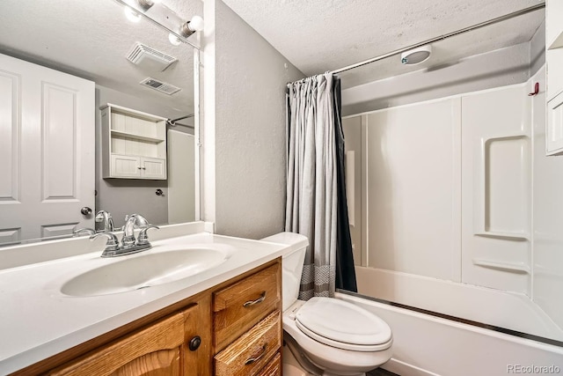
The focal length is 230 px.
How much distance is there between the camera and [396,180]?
2.00 meters

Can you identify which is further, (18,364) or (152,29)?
(152,29)

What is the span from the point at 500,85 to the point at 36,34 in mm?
2613

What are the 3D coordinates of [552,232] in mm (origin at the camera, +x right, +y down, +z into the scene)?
(1581, 256, 1312)

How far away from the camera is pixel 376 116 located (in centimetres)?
207

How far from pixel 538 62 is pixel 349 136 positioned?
50.2 inches

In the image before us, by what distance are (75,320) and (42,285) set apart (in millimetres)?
270

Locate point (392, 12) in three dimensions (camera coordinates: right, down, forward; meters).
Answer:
(0.66, -1.04, 1.33)

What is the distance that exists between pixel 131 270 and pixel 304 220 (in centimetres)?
108

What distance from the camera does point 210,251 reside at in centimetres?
93

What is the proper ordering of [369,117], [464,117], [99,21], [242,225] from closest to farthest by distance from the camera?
1. [99,21]
2. [242,225]
3. [464,117]
4. [369,117]

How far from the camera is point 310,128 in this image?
164 cm

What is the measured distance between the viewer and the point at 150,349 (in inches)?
18.6

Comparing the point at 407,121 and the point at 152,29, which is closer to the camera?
the point at 152,29

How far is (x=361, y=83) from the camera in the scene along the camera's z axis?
2.19 meters

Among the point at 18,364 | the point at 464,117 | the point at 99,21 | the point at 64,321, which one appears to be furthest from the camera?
the point at 464,117

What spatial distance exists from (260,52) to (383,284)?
2.11 m

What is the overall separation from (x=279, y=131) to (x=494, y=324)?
2.03 meters

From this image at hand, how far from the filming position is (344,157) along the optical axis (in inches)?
69.4

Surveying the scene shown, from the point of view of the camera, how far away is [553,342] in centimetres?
104

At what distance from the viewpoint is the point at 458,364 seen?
1.20 meters

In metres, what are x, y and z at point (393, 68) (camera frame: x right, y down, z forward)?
(0.95, -1.02, 1.91)
